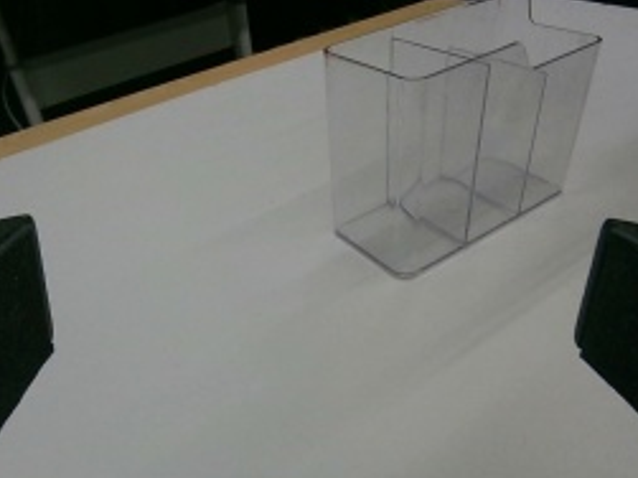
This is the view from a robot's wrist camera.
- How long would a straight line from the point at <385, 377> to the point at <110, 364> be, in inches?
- I get 5.0 in.
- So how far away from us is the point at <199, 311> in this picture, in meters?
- I'd estimate 0.278 m.
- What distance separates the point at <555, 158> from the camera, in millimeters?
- I'd estimate 318 mm.
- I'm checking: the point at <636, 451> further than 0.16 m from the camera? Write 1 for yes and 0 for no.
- 1
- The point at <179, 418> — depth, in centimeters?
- Roughly 22.5 cm from the viewpoint.
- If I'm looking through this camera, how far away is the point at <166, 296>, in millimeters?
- Approximately 289 mm.
